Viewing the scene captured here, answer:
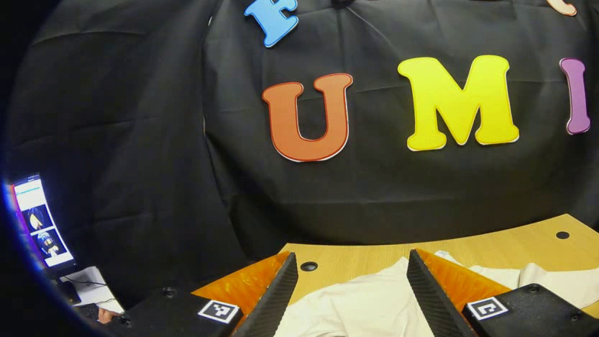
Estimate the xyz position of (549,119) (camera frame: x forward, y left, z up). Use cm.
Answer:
(35.6, -71.7, 16.3)

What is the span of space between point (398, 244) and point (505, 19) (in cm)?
93.4

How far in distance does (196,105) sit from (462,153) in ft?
2.979

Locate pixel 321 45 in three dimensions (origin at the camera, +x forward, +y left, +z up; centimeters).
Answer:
(63.7, -4.9, 44.1)

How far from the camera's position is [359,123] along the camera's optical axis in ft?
2.061

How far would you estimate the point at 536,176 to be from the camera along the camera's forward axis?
414mm

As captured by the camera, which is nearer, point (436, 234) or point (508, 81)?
point (508, 81)

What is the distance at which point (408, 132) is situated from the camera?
0.564 metres

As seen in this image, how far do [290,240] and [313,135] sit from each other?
1.441 feet

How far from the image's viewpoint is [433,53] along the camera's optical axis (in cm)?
48.3

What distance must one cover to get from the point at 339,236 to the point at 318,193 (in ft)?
0.588

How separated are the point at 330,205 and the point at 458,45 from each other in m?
0.680

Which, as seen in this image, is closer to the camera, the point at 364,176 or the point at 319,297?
the point at 319,297

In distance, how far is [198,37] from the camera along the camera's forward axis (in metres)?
0.728

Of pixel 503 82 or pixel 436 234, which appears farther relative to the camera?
pixel 436 234

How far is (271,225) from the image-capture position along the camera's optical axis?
83.6 centimetres

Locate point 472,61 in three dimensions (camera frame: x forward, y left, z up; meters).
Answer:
(0.438, -0.458, 0.343)

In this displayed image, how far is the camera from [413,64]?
0.514 m

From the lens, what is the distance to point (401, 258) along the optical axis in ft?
1.821

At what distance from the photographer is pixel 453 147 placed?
0.516 metres

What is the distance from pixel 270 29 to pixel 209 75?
0.297 metres
